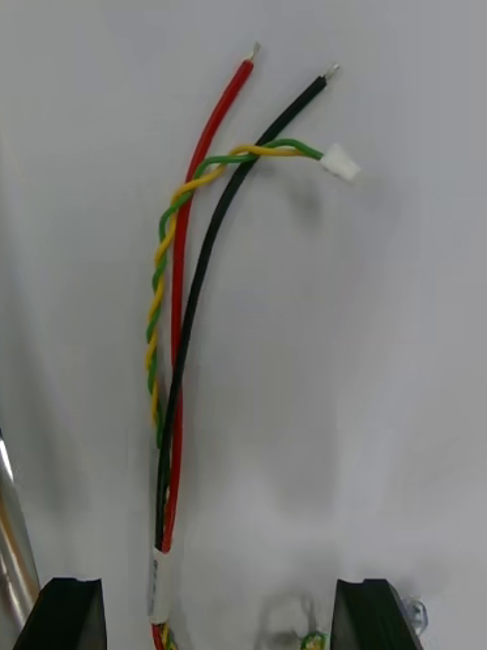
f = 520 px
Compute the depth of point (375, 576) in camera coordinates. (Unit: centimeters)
12.3 cm from the camera.
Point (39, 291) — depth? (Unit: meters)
It's 0.097 m away.
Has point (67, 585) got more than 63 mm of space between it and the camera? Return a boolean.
true
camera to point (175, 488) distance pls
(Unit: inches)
About 4.4 in from the camera.
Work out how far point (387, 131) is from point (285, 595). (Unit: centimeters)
Somewhere around 10.7 cm.
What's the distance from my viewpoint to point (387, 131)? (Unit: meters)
0.089 m from the camera.
